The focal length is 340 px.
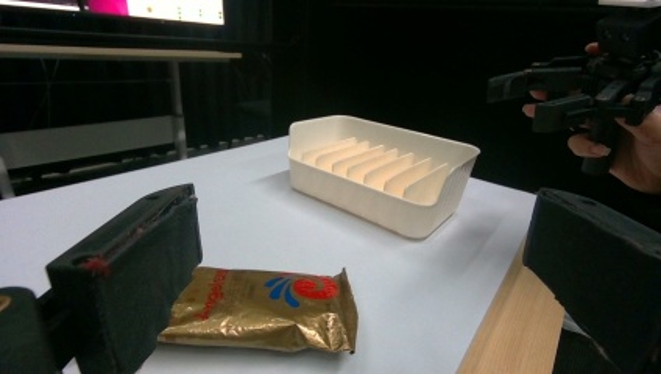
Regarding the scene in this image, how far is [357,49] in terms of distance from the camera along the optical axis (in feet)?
4.165

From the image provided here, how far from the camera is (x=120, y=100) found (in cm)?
160.5

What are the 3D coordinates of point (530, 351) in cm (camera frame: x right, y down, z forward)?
(16.6, 13.6, 27.8)

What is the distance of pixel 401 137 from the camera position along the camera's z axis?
0.499 m

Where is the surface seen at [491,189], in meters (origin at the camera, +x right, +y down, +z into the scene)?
(0.269, 0.003, 0.564)

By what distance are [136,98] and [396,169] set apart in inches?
64.61

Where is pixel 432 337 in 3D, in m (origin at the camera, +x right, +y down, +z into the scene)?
(0.079, 0.116, 0.261)

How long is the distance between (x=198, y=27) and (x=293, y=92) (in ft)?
2.788

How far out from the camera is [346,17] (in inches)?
50.82

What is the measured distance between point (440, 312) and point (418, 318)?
2.3 centimetres

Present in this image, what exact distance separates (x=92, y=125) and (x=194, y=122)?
89.6cm

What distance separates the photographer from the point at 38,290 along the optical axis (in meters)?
0.270

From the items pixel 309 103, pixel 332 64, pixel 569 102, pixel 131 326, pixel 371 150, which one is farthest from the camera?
pixel 309 103

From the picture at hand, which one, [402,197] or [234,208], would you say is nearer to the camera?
[402,197]

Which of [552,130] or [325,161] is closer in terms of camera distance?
[552,130]

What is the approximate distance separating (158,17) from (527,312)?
6.939ft

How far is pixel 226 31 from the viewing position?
2.076 metres

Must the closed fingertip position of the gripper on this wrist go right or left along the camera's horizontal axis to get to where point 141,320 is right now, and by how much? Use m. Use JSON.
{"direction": "left", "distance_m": 0.045}

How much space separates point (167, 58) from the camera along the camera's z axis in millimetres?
1253

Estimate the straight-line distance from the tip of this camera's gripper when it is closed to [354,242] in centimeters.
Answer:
26.9

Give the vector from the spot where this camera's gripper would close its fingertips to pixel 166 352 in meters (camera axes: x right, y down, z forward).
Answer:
(-0.121, 0.105, 0.114)

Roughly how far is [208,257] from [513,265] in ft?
1.065

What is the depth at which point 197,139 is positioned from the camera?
244.0 cm

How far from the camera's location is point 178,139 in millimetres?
1746

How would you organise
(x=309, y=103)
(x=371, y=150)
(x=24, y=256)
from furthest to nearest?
1. (x=309, y=103)
2. (x=371, y=150)
3. (x=24, y=256)

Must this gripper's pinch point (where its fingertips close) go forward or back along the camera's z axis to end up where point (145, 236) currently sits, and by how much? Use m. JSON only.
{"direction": "back", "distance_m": 0.049}
